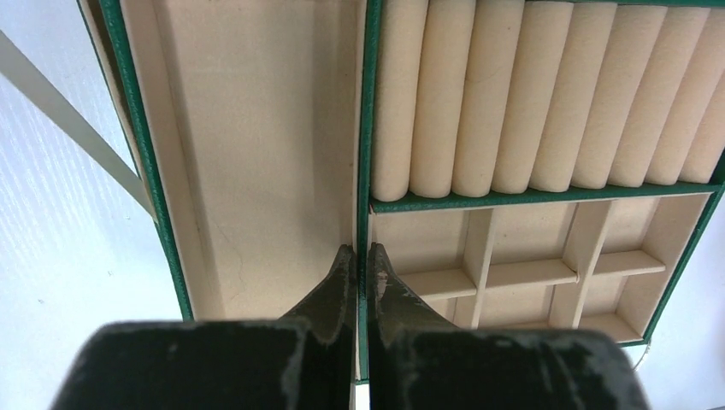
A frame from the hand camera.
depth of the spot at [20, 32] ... 15.5 cm
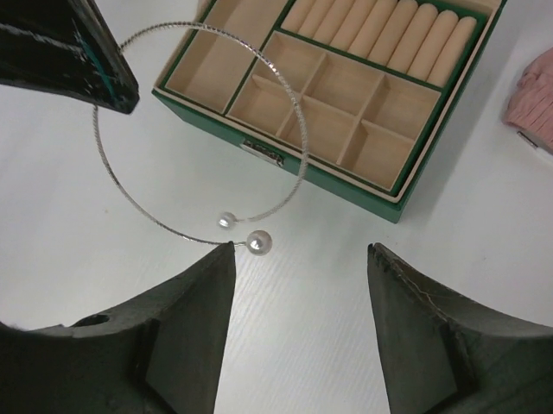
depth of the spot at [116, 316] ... 8.0 cm
